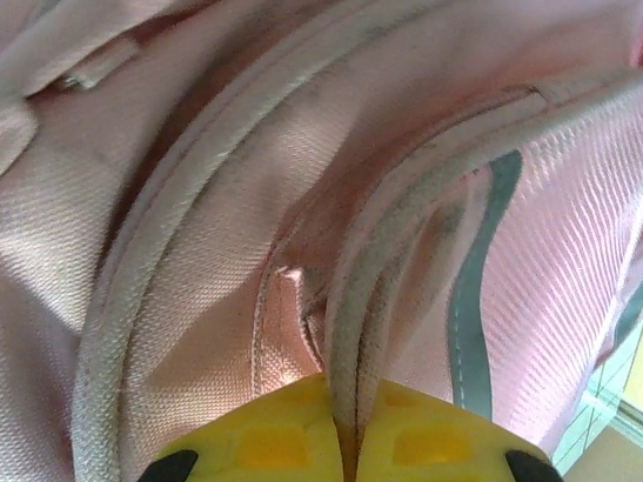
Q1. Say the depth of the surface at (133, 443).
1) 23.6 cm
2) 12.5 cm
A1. 2) 12.5 cm

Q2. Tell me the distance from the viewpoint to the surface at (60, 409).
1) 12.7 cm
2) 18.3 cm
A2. 1) 12.7 cm

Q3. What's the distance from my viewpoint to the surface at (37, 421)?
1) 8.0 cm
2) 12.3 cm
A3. 2) 12.3 cm

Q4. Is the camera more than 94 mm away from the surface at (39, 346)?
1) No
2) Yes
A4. 2) Yes

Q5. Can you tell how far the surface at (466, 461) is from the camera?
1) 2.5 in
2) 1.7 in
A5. 1) 2.5 in

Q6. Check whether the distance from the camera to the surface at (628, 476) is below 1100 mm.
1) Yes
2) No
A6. 1) Yes

